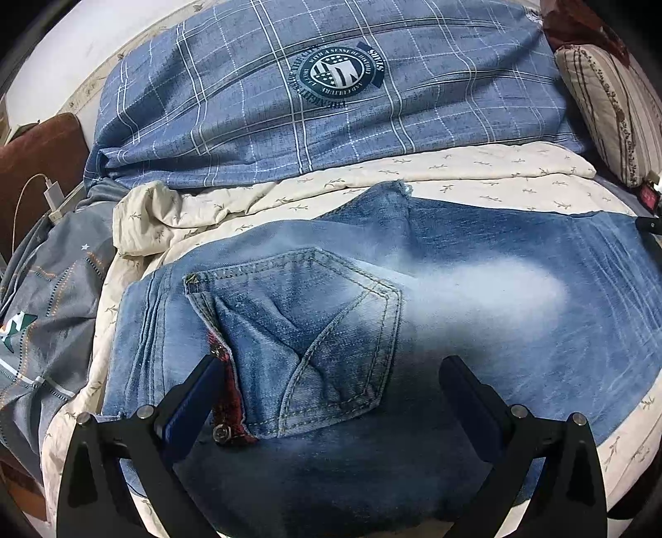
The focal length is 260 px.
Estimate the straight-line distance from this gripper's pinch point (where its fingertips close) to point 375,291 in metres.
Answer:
0.04

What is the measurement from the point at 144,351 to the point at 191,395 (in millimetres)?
93

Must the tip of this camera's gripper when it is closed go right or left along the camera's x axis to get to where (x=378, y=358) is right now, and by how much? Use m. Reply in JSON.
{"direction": "right", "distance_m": 0.025}

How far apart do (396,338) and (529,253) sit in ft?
0.46

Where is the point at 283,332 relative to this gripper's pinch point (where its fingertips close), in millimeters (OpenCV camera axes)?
(-24, -9, 1)

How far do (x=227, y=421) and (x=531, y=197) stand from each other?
0.35 metres

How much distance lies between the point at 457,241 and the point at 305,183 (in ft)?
0.74

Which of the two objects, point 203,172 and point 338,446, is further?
point 203,172

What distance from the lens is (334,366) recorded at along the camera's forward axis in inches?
4.79

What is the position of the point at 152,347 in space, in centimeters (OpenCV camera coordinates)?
(-11.7, 4.1, 13.4)

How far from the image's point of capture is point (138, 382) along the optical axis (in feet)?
0.38

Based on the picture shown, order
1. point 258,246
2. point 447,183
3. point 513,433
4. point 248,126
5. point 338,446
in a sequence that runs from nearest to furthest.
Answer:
point 513,433 < point 338,446 < point 258,246 < point 447,183 < point 248,126

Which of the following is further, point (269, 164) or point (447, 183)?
point (269, 164)

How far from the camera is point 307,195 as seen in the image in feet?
1.01

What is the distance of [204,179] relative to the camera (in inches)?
13.68

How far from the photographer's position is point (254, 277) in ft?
0.51

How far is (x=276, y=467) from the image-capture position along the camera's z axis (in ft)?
0.28

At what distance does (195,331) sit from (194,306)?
0.01 m

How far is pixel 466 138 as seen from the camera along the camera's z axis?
0.31 meters

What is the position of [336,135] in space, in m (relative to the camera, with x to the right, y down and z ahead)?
(0.011, -0.223, 0.335)

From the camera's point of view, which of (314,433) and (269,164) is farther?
(269,164)

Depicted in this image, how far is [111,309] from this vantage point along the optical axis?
21.2 cm

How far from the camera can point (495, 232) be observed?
175mm

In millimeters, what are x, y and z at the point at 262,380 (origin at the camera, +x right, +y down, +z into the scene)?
(-33, 47, 113)

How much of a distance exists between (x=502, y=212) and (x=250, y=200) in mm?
306

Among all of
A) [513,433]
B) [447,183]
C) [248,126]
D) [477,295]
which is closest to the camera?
[513,433]

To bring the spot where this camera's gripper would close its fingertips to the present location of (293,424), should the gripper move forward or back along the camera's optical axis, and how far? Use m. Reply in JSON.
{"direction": "back", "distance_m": 0.030}
